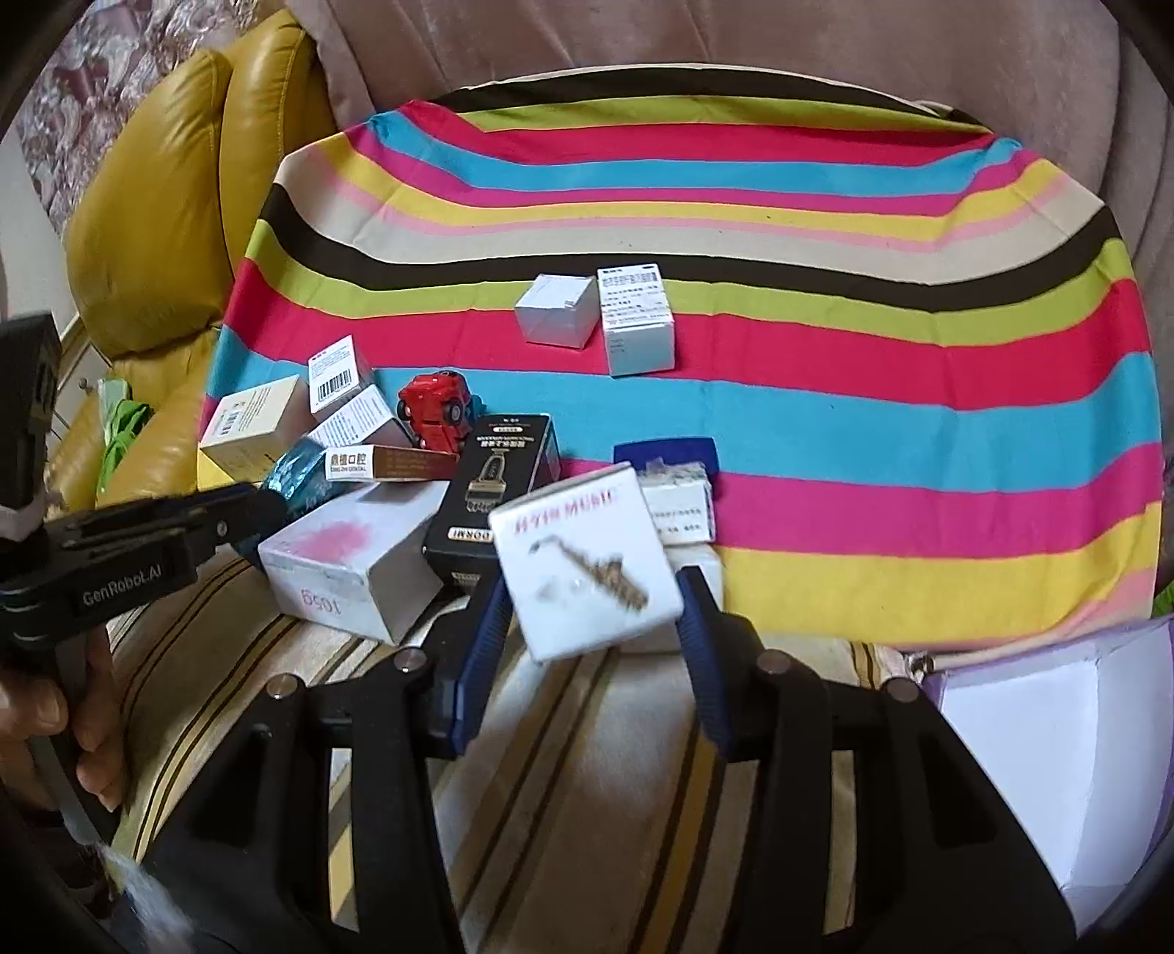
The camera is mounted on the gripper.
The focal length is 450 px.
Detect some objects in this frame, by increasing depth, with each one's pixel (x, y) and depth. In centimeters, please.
1. white box: [585, 566], 10.9 cm
2. white box: [356, 563], 14.0 cm
3. white box: [665, 638], 14.9 cm
4. white box: [679, 498], 16.6 cm
5. black box: [505, 458], 20.1 cm
6. red toy car: [439, 407], 22.7 cm
7. white box: [248, 431], 23.4 cm
8. white box: [367, 417], 23.9 cm
9. white box: [637, 318], 24.8 cm
10. striped colorful cloth: [913, 347], 26.2 cm
11. white box: [337, 373], 26.6 cm
12. white box: [560, 310], 27.4 cm

